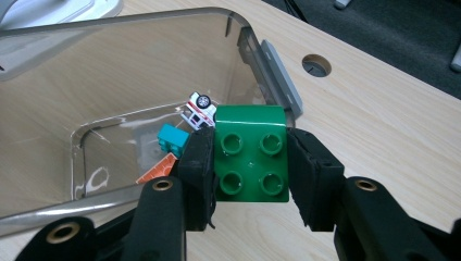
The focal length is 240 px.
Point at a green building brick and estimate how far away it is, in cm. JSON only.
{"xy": [250, 156], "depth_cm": 10.2}
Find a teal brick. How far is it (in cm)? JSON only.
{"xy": [173, 137], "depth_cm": 26.6}
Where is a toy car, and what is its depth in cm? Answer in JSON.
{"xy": [200, 109], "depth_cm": 27.4}
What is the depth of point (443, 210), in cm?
29.4
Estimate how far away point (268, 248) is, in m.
0.256
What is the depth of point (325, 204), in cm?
7.5
